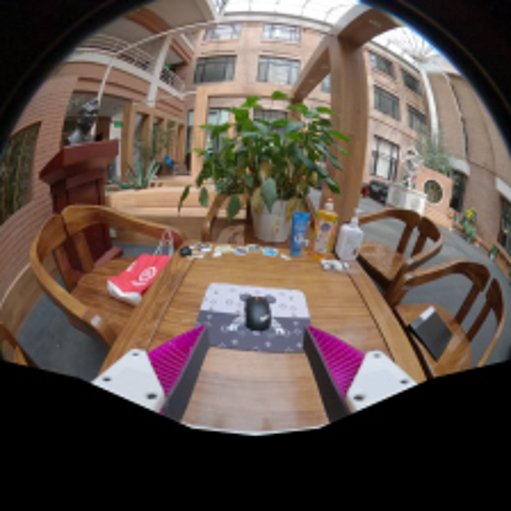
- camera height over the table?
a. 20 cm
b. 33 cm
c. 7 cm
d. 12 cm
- b
